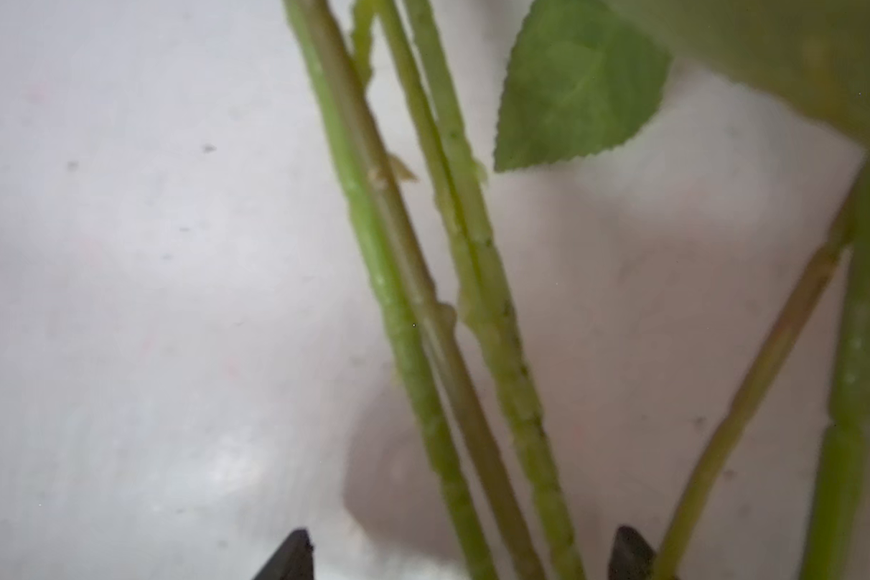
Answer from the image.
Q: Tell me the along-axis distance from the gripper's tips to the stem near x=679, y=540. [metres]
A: 0.007
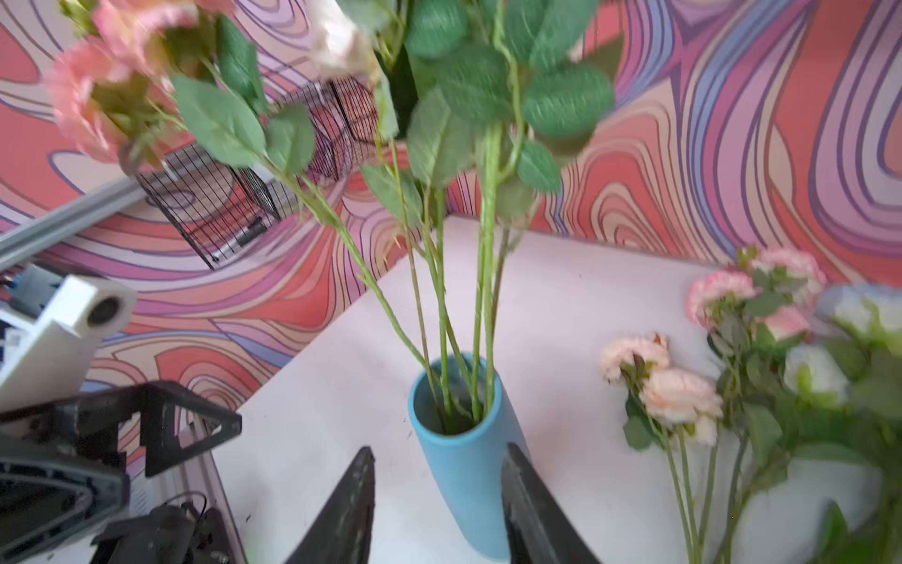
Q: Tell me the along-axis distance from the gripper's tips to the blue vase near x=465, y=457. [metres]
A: 0.080
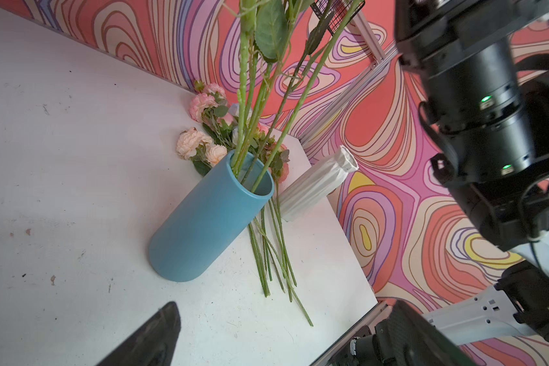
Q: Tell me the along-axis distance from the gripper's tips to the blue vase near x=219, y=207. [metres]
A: 0.151
